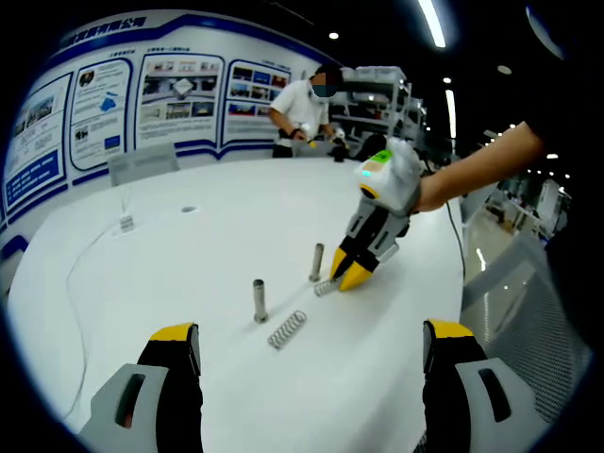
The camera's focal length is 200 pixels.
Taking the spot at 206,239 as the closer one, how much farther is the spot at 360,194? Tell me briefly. Estimated 37 centimetres.
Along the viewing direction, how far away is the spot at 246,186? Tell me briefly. Somewhere near 66 centimetres.
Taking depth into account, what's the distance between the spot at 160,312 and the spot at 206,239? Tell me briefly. Roughly 18 centimetres in a straight line.
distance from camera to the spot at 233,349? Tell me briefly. 17 centimetres or so.
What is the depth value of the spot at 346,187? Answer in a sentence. The spot at 346,187 sits about 79 centimetres away.
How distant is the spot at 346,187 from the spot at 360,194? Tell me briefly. Estimated: 9 centimetres.
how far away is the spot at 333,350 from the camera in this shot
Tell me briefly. Maybe 19 centimetres.
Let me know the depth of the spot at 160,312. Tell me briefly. About 18 centimetres.
